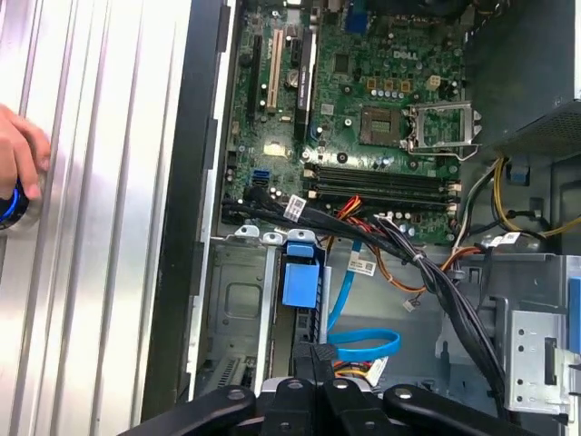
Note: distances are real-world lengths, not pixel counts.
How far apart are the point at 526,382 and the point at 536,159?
0.25m

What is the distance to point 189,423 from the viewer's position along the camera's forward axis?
0.09 meters

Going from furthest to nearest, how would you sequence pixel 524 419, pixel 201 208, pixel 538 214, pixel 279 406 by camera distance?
pixel 538 214
pixel 524 419
pixel 201 208
pixel 279 406

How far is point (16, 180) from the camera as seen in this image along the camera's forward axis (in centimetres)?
34.9

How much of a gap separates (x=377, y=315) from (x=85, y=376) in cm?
31.1

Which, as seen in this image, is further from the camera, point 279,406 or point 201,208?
point 201,208

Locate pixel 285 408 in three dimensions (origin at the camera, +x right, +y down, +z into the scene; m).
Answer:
(-0.001, 0.051, 0.098)

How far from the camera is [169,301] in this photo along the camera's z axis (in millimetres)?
206

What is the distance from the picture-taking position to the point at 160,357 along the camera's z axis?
0.666ft

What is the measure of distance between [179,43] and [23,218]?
25.5 cm

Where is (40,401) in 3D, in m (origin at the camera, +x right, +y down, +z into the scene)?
(-0.256, 0.186, 0.368)

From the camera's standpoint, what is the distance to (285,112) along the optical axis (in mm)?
381

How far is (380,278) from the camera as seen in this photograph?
38.1 cm

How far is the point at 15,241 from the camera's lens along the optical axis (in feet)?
1.25

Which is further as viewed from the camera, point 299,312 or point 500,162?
point 500,162

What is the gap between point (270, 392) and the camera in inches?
4.48

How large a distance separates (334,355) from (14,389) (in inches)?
15.37

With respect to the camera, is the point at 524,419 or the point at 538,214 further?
the point at 538,214

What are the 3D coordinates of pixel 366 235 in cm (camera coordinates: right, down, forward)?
(6.6, 1.2, 30.7)

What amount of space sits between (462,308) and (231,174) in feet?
0.79

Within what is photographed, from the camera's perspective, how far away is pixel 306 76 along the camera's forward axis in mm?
313

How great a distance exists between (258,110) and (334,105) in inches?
3.20

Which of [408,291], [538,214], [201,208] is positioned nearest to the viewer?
[201,208]
